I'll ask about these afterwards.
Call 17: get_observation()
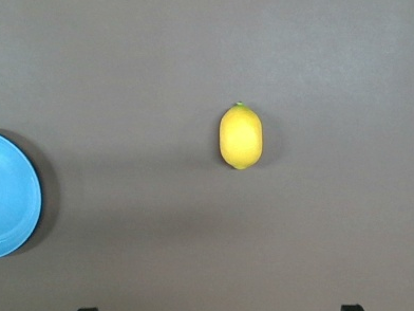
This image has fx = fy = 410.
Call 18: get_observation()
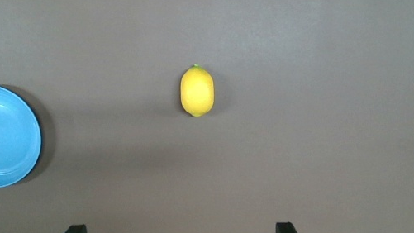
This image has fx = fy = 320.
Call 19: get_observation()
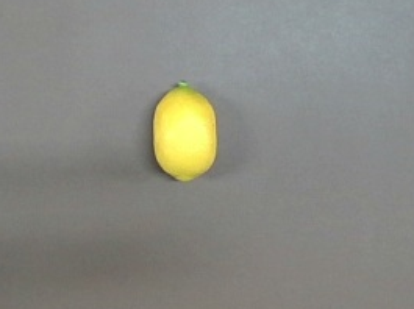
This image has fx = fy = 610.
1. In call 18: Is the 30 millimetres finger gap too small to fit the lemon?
Yes.
